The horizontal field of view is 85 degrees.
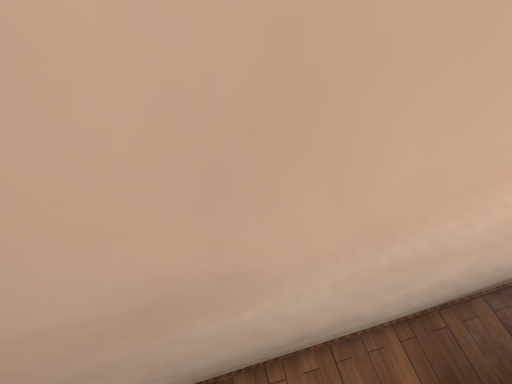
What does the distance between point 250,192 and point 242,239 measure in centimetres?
7.7

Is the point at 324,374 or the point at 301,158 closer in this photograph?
the point at 301,158

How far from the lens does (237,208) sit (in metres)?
0.23

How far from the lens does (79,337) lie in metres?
0.39

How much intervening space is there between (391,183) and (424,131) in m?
0.07

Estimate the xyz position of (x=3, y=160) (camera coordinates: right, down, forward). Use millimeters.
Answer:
(-127, -16, 140)

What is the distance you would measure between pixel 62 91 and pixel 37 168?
5.3 centimetres

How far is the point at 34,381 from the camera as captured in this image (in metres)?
0.52

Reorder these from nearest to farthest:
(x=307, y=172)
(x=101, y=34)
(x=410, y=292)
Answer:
(x=101, y=34) < (x=307, y=172) < (x=410, y=292)

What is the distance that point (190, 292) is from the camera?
1.177ft

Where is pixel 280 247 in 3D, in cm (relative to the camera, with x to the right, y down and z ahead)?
(2.8, 6.3, 31.8)

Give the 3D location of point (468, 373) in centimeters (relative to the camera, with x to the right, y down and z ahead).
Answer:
(104.0, 88.8, 136.7)

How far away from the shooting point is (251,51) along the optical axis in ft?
0.42

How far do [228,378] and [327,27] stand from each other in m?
1.71

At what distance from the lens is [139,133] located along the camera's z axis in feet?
0.49

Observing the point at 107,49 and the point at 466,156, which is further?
the point at 466,156

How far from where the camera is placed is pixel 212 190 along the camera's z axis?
20.3 cm

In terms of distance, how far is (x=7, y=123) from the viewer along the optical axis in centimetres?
12.6

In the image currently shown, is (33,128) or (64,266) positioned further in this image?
(64,266)

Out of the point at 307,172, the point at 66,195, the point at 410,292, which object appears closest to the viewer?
the point at 66,195

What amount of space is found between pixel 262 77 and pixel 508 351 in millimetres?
1976

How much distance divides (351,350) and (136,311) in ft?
4.79

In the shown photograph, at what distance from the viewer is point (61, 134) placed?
0.449ft
